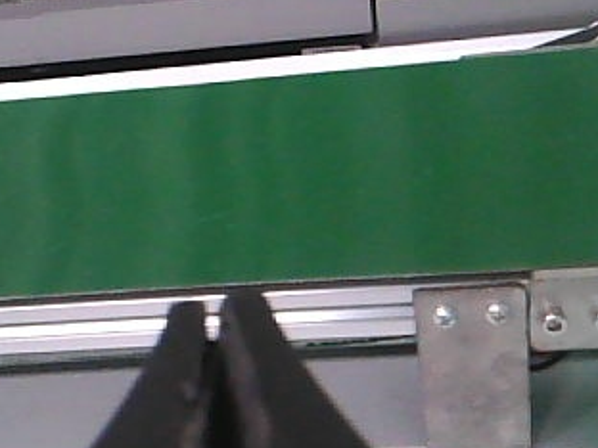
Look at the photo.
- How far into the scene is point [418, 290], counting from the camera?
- 30.3 cm
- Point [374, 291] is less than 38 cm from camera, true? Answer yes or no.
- yes
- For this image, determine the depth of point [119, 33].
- 61.2 cm
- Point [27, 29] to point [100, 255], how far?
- 33.3 cm
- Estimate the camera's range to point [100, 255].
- 32.8 cm
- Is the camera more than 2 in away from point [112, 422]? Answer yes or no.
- yes
